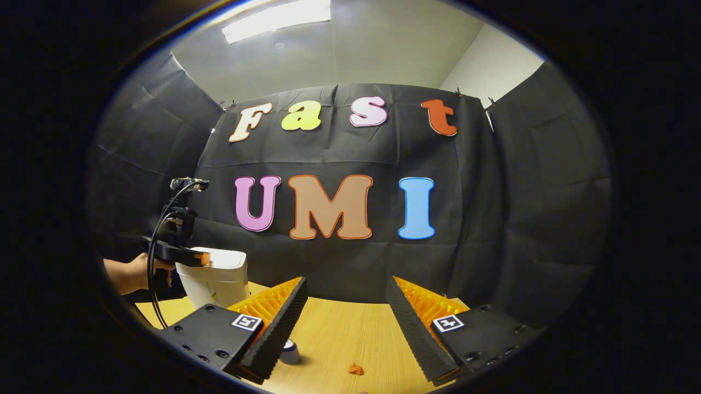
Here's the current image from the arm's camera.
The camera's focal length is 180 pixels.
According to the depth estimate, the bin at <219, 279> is 28.8 cm from the camera.
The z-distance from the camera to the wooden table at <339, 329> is 44.0 cm.
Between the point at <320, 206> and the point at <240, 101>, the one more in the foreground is the point at <320, 206>.
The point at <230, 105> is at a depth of 79.9 cm.
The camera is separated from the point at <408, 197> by 62.5 cm.
